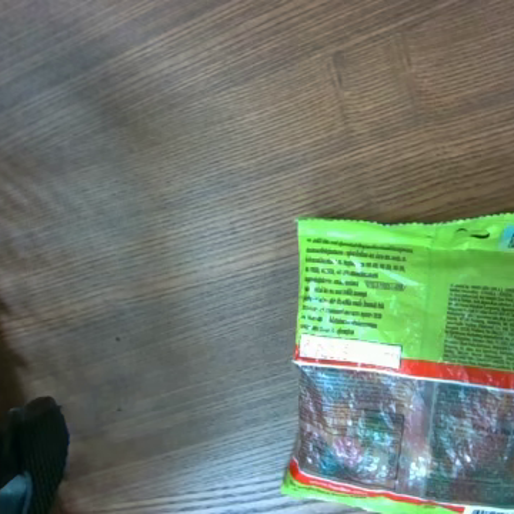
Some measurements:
[INFO] left or right from the gripper to the green snack bag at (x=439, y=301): right
[INFO] gripper approach distance the green snack bag: 11.8 cm
